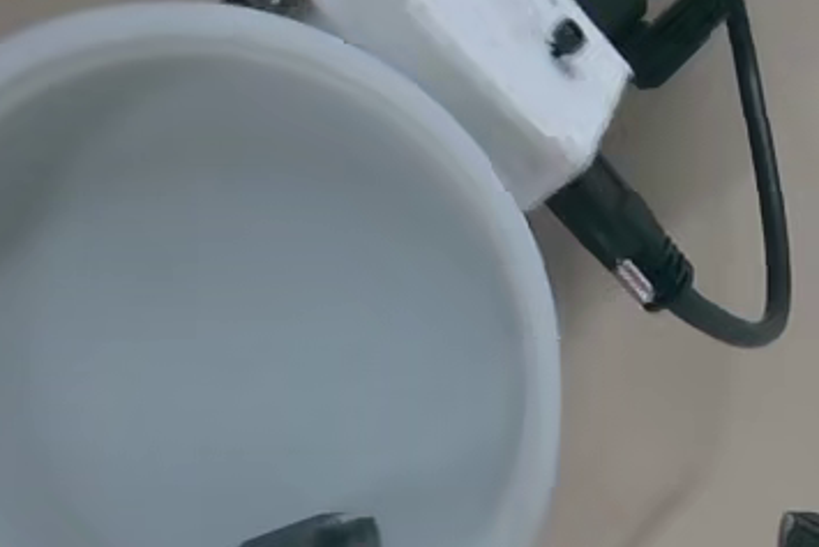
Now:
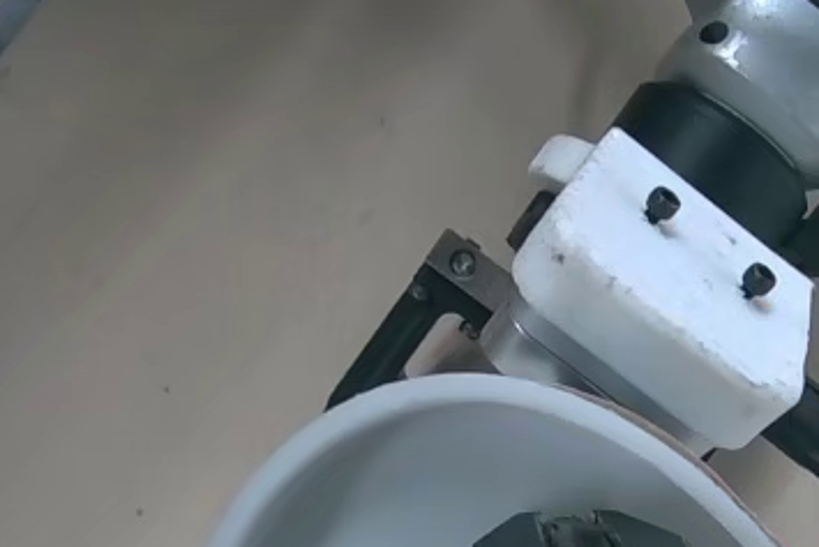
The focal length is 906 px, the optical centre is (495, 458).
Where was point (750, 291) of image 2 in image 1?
[559, 49]
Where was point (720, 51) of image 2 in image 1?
out of view
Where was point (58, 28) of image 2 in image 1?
out of view
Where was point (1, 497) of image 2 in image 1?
out of view
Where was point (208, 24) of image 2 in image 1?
out of view
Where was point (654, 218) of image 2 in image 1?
out of view
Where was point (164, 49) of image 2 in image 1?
out of view
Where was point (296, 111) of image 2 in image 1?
out of view
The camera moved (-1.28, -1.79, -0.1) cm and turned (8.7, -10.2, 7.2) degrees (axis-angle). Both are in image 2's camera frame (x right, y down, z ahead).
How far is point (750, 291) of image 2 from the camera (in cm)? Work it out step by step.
Match in image 1: (559, 49)
Lens distortion: small
Without the rotation = (559, 49) rotated by (-8.7, 10.2, -7.2) degrees = (674, 183)
Shift in y = 183 − 291 = -108 px
Pixels from centre = 183 − 458 = -275 px
Depth = (focal length × move down − pixels from centre × move ahead) ÷ shift = (906 × (-1.79) − (-275) × (-0.1)) ÷ (-108) = (-1621.74 − 27.5) ÷ (-108) = -1649.24 ÷ (-108) = 15.3 cm
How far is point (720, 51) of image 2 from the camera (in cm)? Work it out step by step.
Match in image 1: out of view, so can't triangulate
Depth ≈ 18.0 cm
